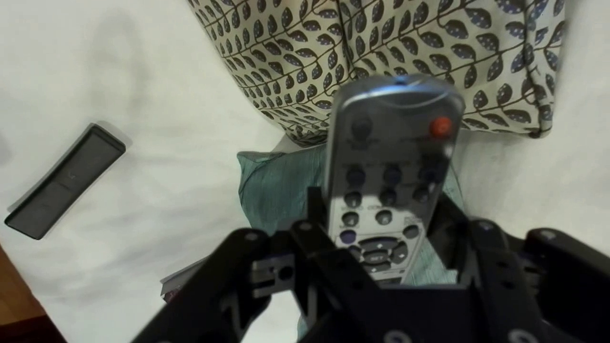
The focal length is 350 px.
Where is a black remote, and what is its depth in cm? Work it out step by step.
Position in the image: (98, 149)
Edges: (21, 232), (111, 134)
Size in pixels = √((111 - 21)² + (232 - 134)²) = 133 px
True size ≈ 19.7 cm
Depth = focal length × true size / size in pixels = 350 × 19.7 / 133 = 51.8 cm
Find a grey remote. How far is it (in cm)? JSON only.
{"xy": [397, 113], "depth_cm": 11.9}
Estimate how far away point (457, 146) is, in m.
0.384
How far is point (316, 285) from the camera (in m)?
0.099
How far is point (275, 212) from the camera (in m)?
0.523
